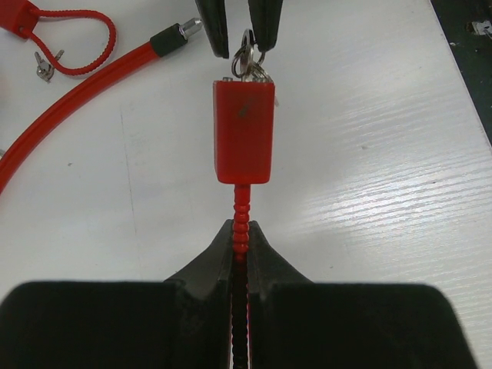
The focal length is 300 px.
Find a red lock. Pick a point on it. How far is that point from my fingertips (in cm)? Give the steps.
Where the fingertips would meet: pixel (240, 225), depth: about 14.9 cm
Red lock: pixel (243, 104), depth: about 8.5 cm
Ahead = object depth - fingertip depth = 8.5 - 14.9 = -6.4 cm
Right of the fingertips: about 0.2 cm
Down from the fingertips: about -4.2 cm
Distance = sqrt(ahead^2 + right^2 + down^2) = sqrt((-6.4)^2 + 0.2^2 + (-4.2)^2) = 7.7 cm
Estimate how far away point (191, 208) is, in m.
0.21
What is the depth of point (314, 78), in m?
0.21
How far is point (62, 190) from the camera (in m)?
0.25
